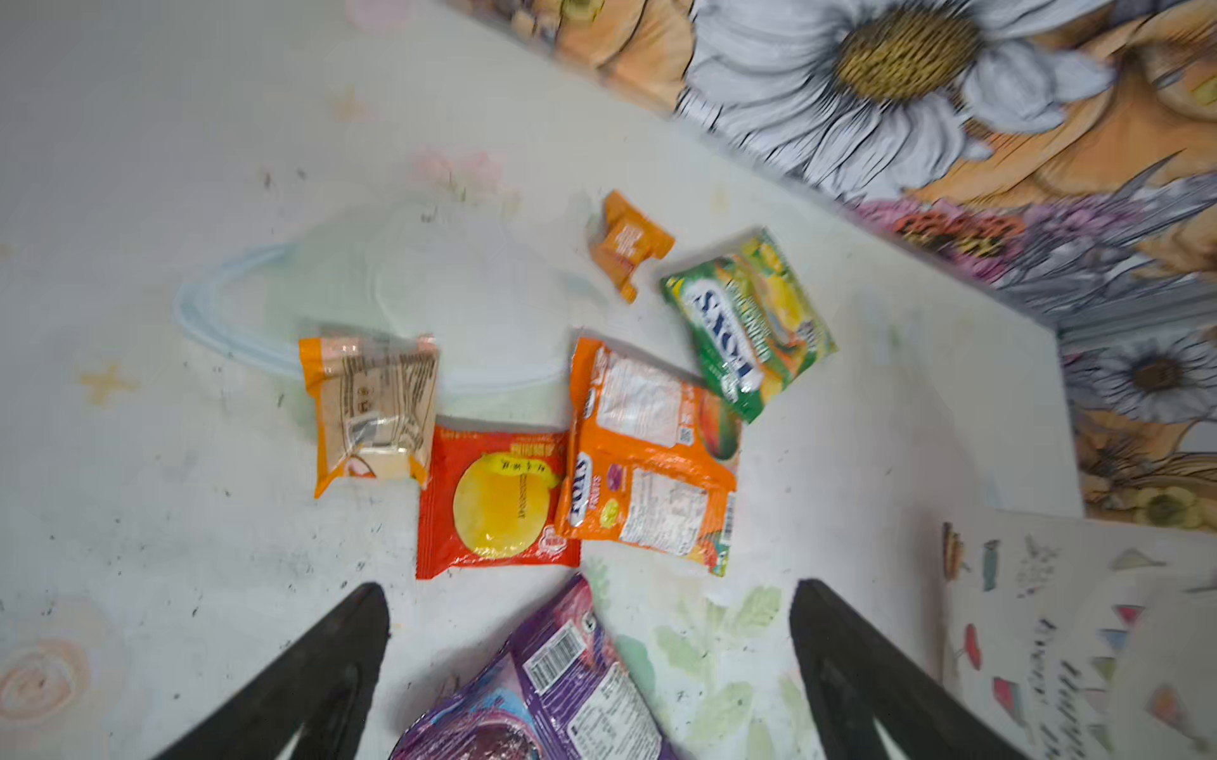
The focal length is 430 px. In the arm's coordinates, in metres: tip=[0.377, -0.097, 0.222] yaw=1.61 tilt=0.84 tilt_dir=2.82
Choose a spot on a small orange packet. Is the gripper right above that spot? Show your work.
Small orange packet: pixel (653, 460)
Going straight down, the gripper lands at: (477, 548)
Gap right in the picture ≈ 0.116 m
Gap up in the picture ≈ 0.052 m
Picture right, in the arm's axes = (cos(yaw), sin(yaw)) = (cos(1.61), sin(1.61)) = (-0.039, 0.999)
Picture up, in the arm's axes = (-sin(yaw), cos(yaw)) = (-0.999, -0.039)
Move = gap right · picture right + gap up · picture up = 0.116 · (-0.039, 0.999) + 0.052 · (-0.999, -0.039) = (-0.056, 0.114) m
Target = tip + move = (0.377, -0.097) + (-0.056, 0.114) = (0.321, 0.017) m
Distance to move = √((-0.056)² + 0.114²) = 0.127 m
Lined up (within 0.02 m)? 0.127 ≥ 0.02, so no
